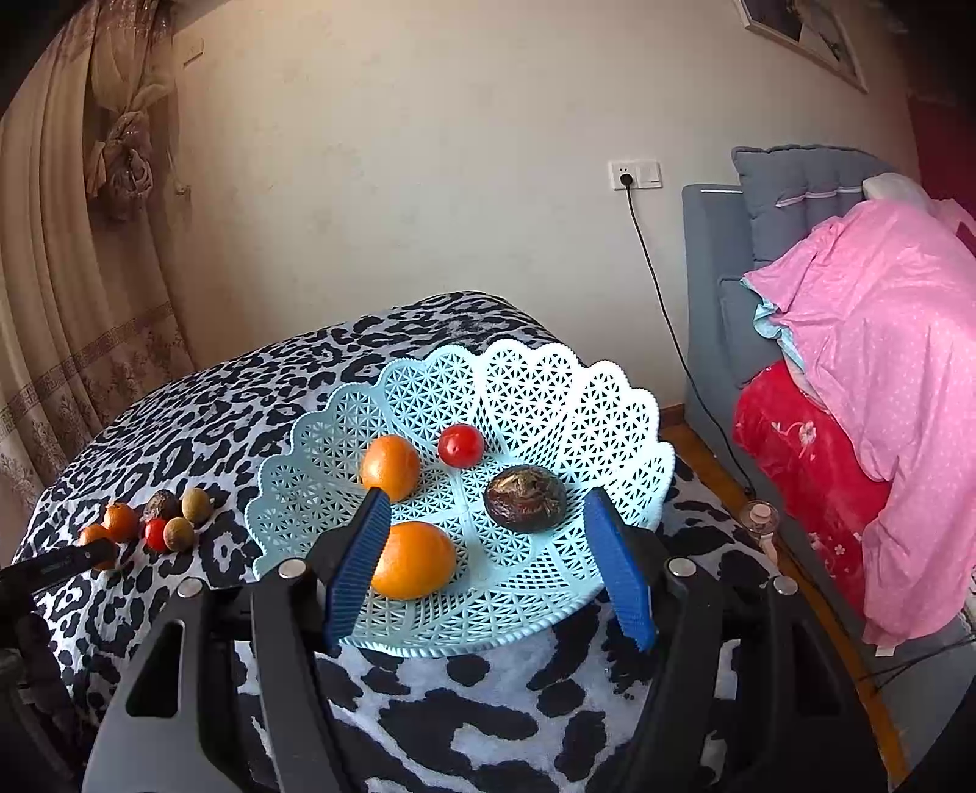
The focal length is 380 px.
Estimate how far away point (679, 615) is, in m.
0.058
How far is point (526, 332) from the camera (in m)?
0.415
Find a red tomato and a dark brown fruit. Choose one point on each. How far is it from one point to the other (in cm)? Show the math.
Red tomato: pixel (462, 444), depth ≈ 23.1 cm
Dark brown fruit: pixel (526, 496), depth ≈ 18.1 cm
Gap across the image ≈ 4.0 cm
Depth gap = 23.1 - 18.1 = 5.0 cm
Straight-line distance = √(gap across the image² + depth gap²) = √(4.0² + 5.0²) = 6.4 cm
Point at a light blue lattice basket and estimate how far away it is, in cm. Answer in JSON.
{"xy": [540, 409], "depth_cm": 24.7}
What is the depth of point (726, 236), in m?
0.883
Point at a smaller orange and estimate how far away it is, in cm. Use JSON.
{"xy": [418, 560], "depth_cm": 15.0}
